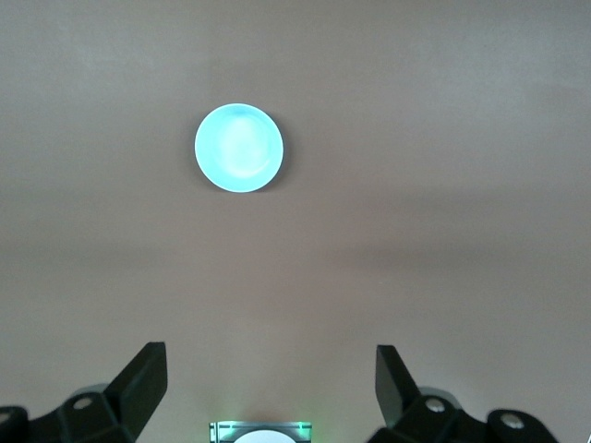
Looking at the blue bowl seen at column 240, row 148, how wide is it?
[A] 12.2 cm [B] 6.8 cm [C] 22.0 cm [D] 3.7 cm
[A] 12.2 cm

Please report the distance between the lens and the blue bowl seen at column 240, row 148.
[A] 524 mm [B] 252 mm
[A] 524 mm

